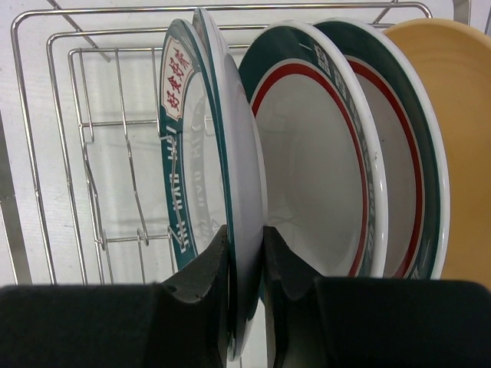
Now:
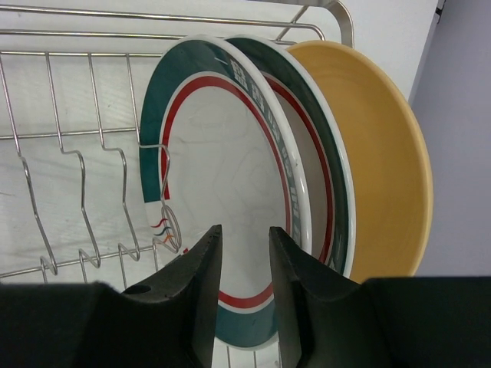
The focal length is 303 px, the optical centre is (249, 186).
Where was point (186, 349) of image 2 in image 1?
on the gripper
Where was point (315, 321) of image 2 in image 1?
on the gripper
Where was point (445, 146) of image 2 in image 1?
out of view
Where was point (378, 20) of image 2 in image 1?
out of view
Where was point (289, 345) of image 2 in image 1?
on the gripper
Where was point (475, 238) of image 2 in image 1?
out of view
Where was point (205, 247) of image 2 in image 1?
on the gripper
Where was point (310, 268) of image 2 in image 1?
on the gripper
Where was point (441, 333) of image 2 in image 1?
on the gripper
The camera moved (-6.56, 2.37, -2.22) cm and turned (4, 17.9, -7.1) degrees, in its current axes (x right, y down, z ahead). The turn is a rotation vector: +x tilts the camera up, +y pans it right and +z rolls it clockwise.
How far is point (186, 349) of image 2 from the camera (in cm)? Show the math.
Same point in image 1: it moves with the camera, so can't triangulate
Estimated depth ≈ 6.3 cm
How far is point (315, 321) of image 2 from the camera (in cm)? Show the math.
Same point in image 1: it moves with the camera, so can't triangulate
Estimated depth ≈ 4.8 cm
